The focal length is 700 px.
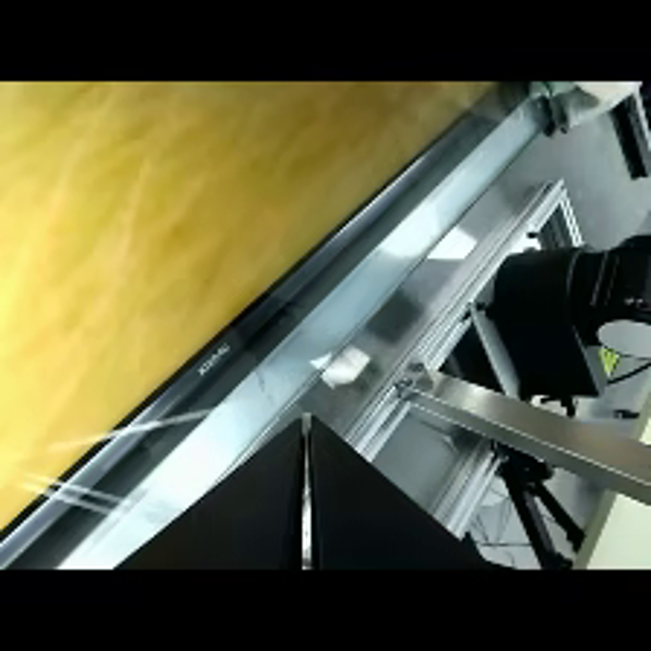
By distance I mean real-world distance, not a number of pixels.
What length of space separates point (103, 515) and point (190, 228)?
181mm

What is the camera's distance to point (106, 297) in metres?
0.40

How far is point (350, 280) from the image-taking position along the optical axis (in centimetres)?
52.9

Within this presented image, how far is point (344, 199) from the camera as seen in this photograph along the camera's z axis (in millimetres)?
555

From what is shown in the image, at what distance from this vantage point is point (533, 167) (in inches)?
29.79

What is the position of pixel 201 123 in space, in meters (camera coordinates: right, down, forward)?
(-0.065, -0.137, 0.447)

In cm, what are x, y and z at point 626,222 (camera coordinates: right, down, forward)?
(43.8, -15.5, 94.6)

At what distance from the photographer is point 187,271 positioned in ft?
1.45

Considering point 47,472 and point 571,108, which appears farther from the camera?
point 571,108

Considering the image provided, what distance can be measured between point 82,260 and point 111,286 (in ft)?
0.07

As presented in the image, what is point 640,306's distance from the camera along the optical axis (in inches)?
21.18

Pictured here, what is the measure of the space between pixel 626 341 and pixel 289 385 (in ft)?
0.95

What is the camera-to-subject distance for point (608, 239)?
89.7 cm

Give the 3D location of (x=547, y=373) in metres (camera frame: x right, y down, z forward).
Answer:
(0.227, 0.034, 0.649)

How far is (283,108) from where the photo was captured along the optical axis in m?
0.50

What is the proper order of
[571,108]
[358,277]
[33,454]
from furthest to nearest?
1. [571,108]
2. [358,277]
3. [33,454]

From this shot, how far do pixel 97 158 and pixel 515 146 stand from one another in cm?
48.3

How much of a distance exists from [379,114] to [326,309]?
7.37 inches

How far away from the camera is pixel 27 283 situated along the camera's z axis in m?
0.36

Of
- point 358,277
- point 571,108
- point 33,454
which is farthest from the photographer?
point 571,108

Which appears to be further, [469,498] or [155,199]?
[469,498]

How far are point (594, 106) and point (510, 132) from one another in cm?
12.3

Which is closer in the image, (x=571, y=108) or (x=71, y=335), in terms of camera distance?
(x=71, y=335)
